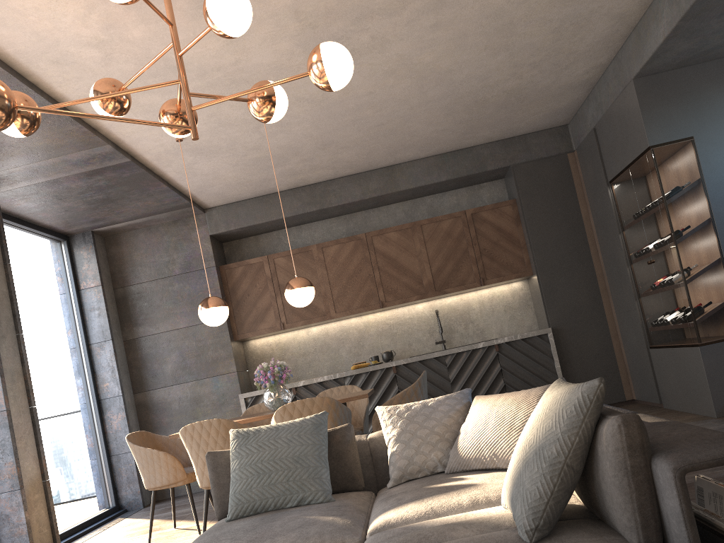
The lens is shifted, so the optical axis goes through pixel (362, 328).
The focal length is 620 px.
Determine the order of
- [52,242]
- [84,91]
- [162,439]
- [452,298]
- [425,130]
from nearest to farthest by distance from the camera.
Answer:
[84,91], [162,439], [425,130], [52,242], [452,298]

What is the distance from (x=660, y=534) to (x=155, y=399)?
613 cm

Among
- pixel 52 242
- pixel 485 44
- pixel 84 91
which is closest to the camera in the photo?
pixel 84 91

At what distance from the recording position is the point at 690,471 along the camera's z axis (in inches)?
59.1

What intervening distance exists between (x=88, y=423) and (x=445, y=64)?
190 inches

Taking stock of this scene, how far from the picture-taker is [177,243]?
698 cm

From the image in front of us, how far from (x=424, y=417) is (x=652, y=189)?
3.26m

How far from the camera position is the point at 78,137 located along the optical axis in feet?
14.8

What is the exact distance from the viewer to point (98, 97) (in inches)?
105

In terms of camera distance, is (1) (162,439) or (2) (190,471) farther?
(1) (162,439)

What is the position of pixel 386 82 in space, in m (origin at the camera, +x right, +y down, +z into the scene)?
(0.19, -1.89, 4.80)

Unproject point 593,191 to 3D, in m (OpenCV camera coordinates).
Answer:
(2.36, -1.40, 6.36)

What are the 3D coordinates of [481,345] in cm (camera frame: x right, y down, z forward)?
(126, 18, 657)

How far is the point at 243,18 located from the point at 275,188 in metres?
4.40

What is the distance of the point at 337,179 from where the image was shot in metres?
6.88

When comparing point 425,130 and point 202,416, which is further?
point 202,416

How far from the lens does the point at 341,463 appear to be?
3129mm

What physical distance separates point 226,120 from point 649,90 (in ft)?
11.0

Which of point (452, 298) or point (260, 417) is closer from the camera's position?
point (260, 417)

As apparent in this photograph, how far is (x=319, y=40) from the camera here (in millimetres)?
4000

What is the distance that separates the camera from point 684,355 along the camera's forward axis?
514 centimetres

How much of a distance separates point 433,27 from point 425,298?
10.6ft

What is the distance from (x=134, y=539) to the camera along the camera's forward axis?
16.3ft
